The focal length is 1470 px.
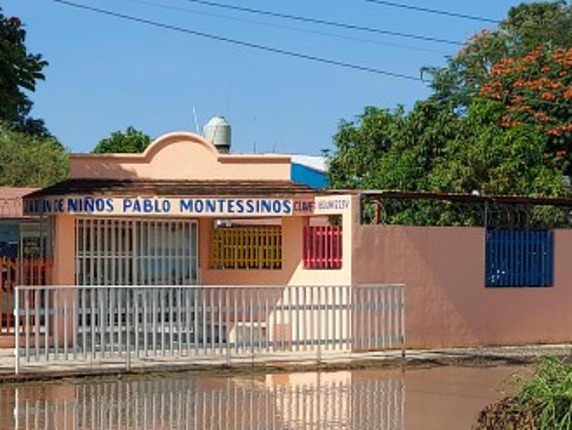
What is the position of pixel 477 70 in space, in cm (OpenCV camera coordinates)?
(706, -533, 5515)

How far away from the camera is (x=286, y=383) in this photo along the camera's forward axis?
70.0 feet

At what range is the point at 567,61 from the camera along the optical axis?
3850cm

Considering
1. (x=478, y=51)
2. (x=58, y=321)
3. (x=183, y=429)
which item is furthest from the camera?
(x=478, y=51)

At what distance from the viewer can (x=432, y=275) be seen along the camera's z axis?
2727cm

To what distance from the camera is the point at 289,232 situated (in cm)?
2884

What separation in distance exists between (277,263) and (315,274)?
1426mm

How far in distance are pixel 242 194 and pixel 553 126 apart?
13.2 metres

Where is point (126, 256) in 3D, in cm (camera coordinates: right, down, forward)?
(-300, 78, 2741)

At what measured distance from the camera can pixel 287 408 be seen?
59.1ft

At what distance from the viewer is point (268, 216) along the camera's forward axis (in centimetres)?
2748

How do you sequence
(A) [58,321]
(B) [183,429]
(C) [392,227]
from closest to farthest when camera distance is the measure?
(B) [183,429]
(A) [58,321]
(C) [392,227]

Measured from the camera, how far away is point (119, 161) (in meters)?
27.9

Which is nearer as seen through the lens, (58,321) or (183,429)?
(183,429)

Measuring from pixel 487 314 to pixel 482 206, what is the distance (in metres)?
2.80

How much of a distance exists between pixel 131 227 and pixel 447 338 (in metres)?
6.26

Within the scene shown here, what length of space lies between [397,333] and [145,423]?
10.0 m

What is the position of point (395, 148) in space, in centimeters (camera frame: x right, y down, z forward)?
(271, -164, 3684)

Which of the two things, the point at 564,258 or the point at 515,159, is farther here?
the point at 515,159

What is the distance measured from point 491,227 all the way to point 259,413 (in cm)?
1319

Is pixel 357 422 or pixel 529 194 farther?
pixel 529 194

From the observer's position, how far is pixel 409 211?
108 ft

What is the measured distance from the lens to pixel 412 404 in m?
18.6
